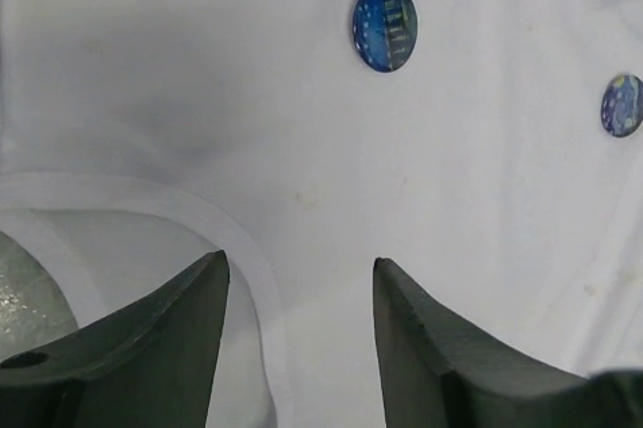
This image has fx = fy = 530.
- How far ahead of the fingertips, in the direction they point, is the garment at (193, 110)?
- About 0.096 meters
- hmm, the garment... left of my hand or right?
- Left
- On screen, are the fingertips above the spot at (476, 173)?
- No
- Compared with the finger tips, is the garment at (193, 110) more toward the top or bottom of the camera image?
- Top
